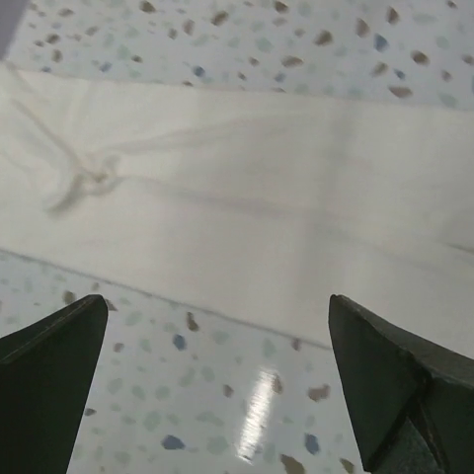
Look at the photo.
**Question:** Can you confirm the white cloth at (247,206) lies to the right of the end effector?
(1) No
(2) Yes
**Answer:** 2

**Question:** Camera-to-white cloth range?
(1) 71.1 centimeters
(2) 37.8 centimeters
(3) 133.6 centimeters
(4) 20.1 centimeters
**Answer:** 2

